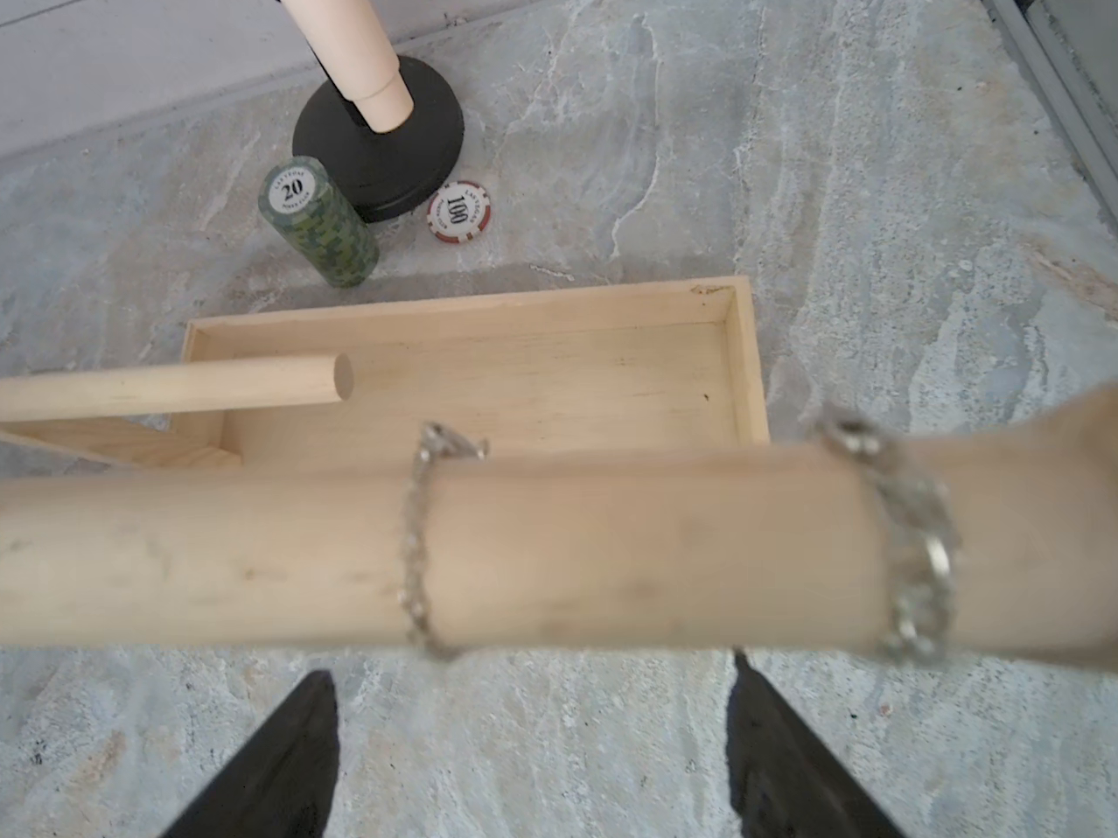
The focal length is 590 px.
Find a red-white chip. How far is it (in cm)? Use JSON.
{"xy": [461, 210], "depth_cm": 36.5}
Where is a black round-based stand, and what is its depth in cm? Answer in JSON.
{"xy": [386, 170], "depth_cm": 36.9}
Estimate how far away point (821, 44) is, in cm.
35.7
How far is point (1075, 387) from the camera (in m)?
0.274
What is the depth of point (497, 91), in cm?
39.1
